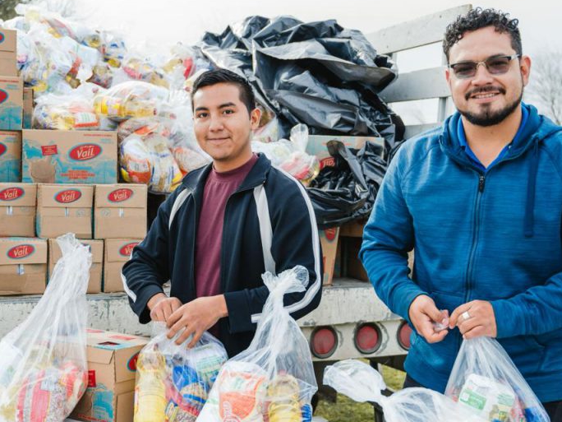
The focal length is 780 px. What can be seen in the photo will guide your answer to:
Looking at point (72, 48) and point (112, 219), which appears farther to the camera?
point (72, 48)

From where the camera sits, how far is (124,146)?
3692 mm

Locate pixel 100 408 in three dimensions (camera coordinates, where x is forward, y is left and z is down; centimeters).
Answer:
(214, 50, 55)

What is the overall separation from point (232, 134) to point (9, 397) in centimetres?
100

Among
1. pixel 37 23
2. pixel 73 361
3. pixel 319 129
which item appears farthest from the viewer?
pixel 37 23

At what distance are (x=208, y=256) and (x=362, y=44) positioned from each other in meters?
3.07

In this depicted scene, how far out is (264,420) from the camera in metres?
1.91

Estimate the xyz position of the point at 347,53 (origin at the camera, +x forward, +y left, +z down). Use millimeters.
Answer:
(5034, -433, -1021)

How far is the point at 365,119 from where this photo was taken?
4575mm

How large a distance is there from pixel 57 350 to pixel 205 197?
68cm

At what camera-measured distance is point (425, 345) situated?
7.29 ft

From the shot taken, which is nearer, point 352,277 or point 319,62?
point 352,277

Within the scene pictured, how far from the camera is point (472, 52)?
6.59 feet

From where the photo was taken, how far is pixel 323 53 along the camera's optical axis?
488cm

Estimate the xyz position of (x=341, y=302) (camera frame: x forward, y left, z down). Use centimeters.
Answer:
(353, -27, 41)

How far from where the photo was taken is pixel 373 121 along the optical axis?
475cm

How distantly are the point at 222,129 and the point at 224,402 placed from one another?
0.86 metres

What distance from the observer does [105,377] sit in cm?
215

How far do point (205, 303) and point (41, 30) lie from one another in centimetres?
341

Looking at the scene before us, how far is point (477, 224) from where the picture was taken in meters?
2.05

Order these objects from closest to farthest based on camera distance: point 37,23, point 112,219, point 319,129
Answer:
point 112,219, point 319,129, point 37,23

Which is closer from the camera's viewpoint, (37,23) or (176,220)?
(176,220)

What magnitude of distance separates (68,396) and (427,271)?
105 cm
